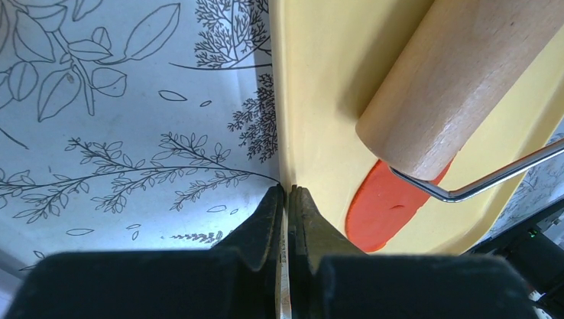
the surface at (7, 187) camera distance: 10.0cm
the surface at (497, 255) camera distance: 43.1cm
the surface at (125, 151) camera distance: 11.0cm
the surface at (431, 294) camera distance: 3.0cm
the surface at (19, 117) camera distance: 9.0cm
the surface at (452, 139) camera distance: 12.0cm
